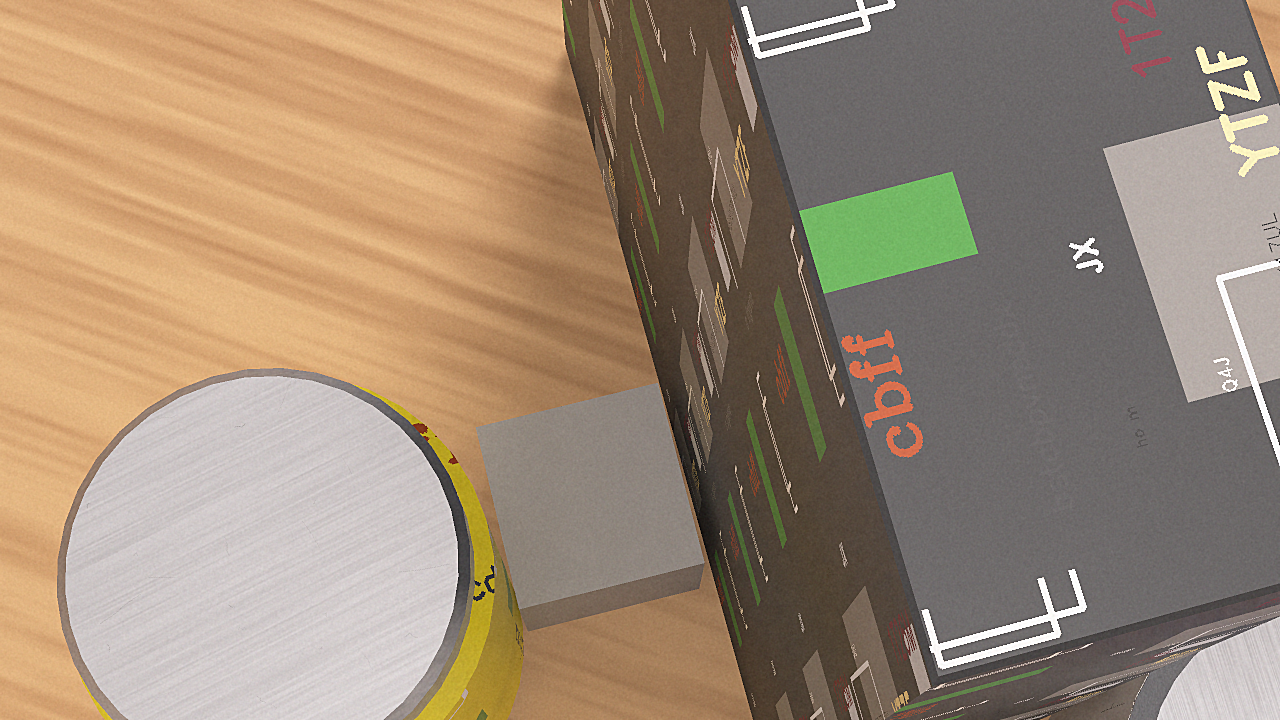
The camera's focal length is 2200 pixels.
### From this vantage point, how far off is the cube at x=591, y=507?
About 48.8 cm

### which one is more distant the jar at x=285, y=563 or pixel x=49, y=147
Pixel x=49, y=147

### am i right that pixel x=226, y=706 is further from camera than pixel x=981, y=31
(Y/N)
Y

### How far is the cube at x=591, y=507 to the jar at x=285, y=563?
About 11.1 cm

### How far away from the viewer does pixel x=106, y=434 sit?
About 53.4 cm

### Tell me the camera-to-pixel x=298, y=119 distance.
About 55.3 cm

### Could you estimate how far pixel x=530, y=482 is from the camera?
About 48.9 cm

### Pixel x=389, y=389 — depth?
About 53.7 cm

